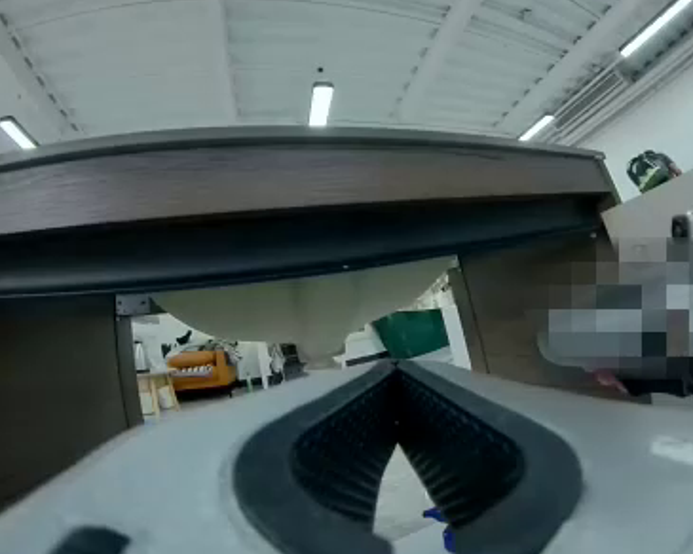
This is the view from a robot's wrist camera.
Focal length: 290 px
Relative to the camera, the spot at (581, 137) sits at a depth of 3.29 m.
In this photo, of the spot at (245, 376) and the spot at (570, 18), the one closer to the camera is the spot at (570, 18).
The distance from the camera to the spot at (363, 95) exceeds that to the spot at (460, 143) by 2.51 m.
